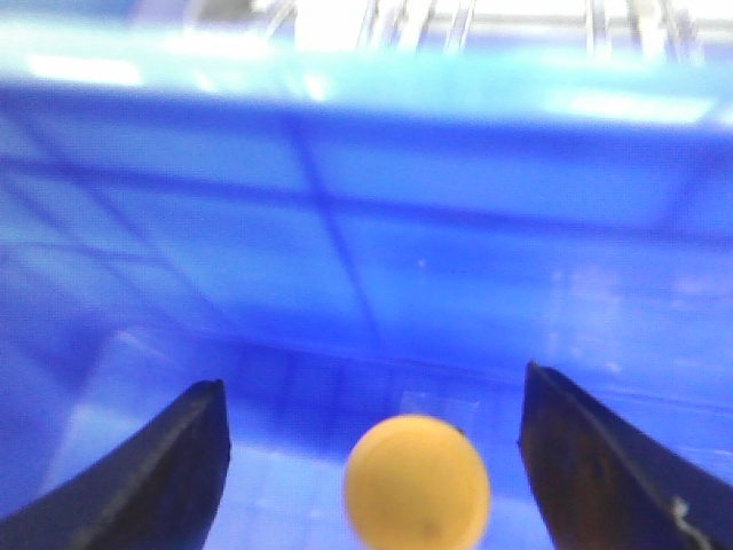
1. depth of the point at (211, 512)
About 0.105 m.
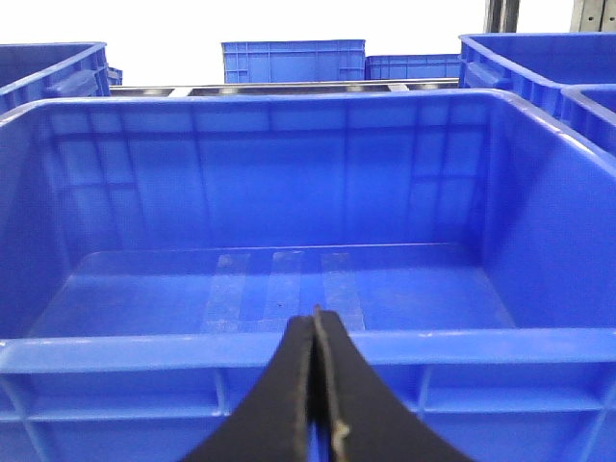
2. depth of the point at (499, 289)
About 0.423 m.
